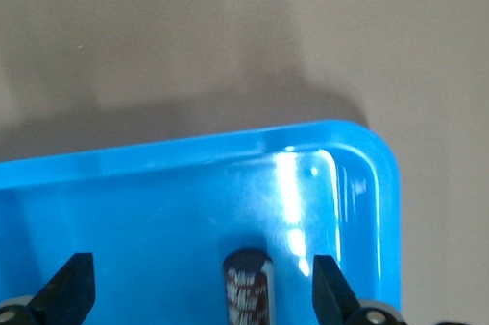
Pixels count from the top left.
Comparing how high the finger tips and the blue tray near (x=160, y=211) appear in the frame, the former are lower.
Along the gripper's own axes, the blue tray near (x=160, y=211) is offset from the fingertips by 0.03 m to the left, 0.01 m up and 0.06 m forward.
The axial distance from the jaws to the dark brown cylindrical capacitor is 0.05 m.
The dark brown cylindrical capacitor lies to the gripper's right.
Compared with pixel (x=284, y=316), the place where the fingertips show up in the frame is higher.
